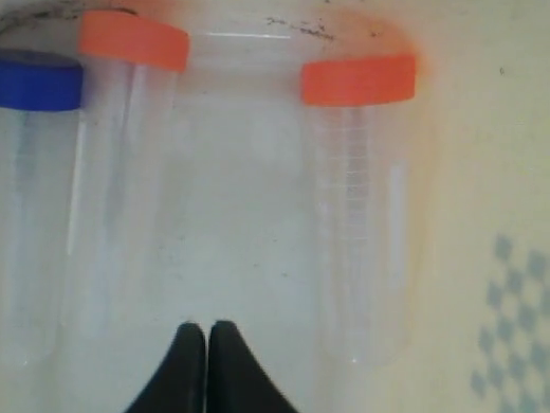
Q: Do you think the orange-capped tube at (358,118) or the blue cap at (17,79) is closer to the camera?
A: the blue cap
